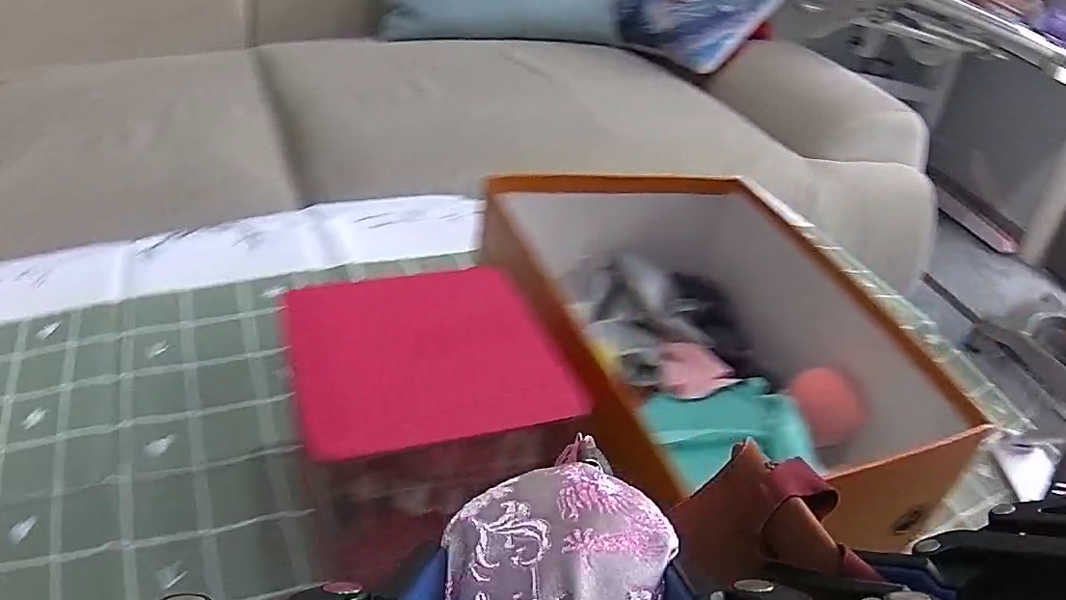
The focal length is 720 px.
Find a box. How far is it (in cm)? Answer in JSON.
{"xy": [431, 389], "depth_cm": 28.9}
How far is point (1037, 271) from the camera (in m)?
1.81
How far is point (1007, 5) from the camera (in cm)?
151.1
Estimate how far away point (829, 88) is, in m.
1.04
